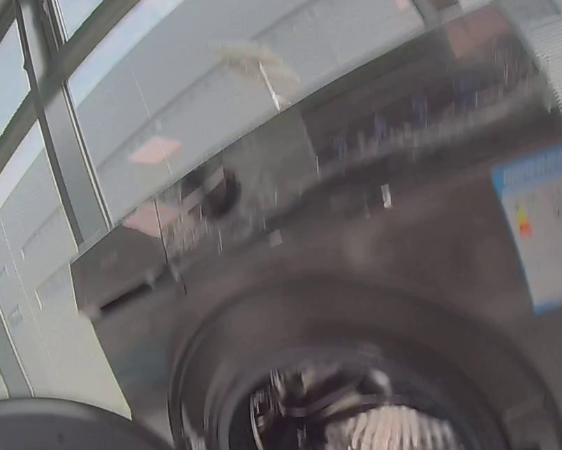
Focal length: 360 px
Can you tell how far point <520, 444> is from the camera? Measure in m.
0.240 metres
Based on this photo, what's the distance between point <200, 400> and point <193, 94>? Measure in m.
1.164 metres
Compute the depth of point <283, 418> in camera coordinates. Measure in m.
0.666 metres
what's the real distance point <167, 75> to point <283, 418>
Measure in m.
1.286 metres
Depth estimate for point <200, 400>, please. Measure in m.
0.397 metres
